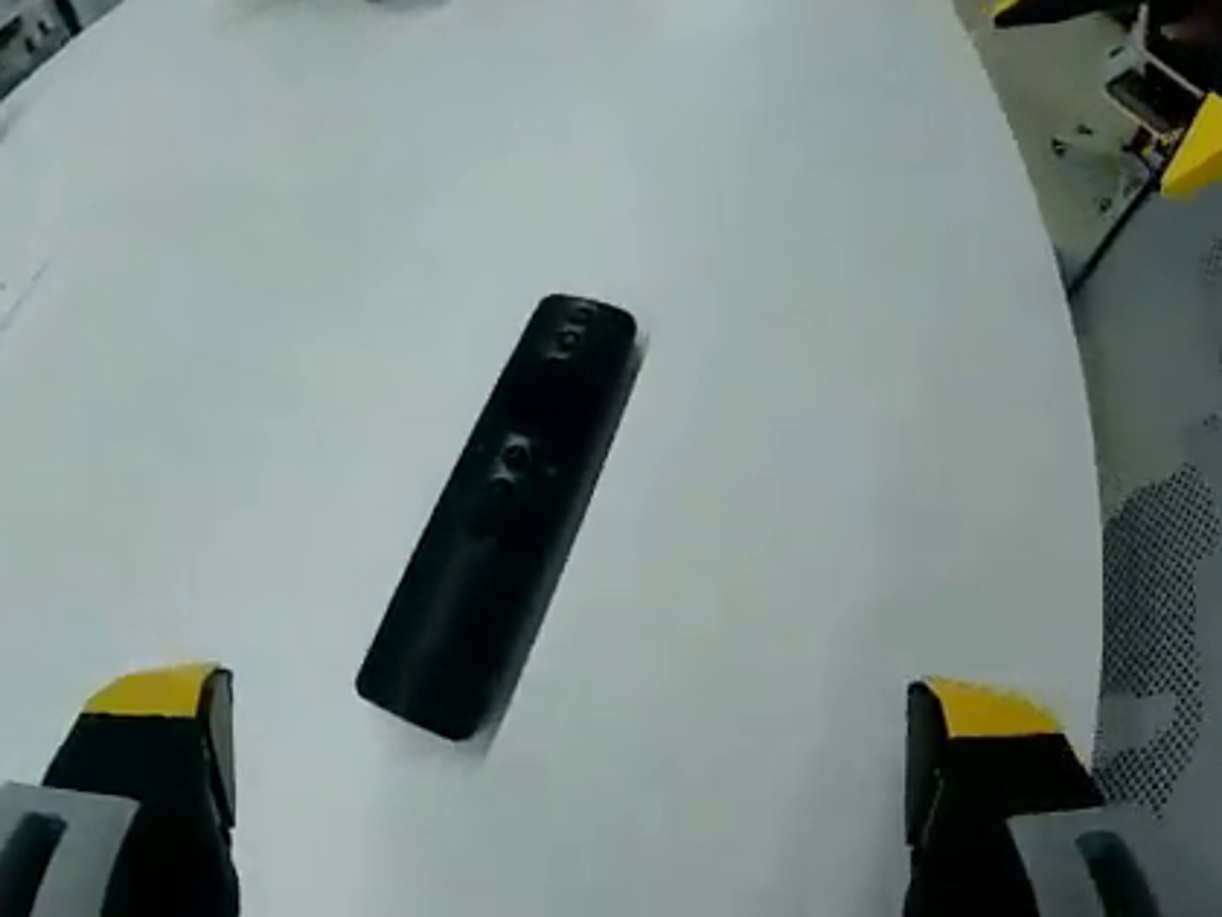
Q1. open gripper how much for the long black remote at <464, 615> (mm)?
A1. 41 mm

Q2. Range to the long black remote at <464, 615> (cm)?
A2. 16.0 cm

